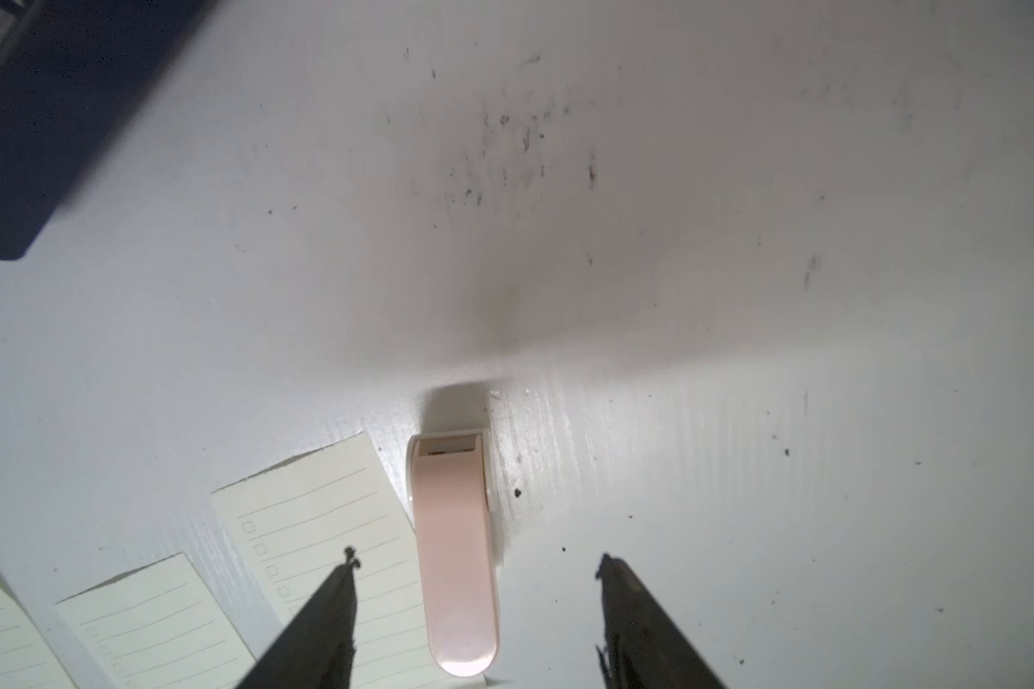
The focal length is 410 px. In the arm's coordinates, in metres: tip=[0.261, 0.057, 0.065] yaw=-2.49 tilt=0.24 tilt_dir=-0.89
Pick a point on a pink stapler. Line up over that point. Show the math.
Pink stapler: pixel (455, 555)
Spot straight below the gripper: (475, 511)
Gap right in the picture ≈ -0.006 m
Gap up in the picture ≈ -0.014 m
Picture right, in the arm's axes = (cos(yaw), sin(yaw)) = (cos(-2.49), sin(-2.49)) = (-0.795, -0.606)
Picture up, in the arm's axes = (-sin(yaw), cos(yaw)) = (0.606, -0.795)
Move = gap right × picture right + gap up × picture up = -0.006 × (-0.795, -0.606) + (-0.014) × (0.606, -0.795) = (-0.004, 0.015) m
Target = tip + move = (0.261, 0.057) + (-0.004, 0.015) = (0.257, 0.072) m
Distance to move = √((-0.004)² + 0.015²) = 0.016 m
Lined up before moving (within 0.02 m)? 0.016 < 0.02, so yes
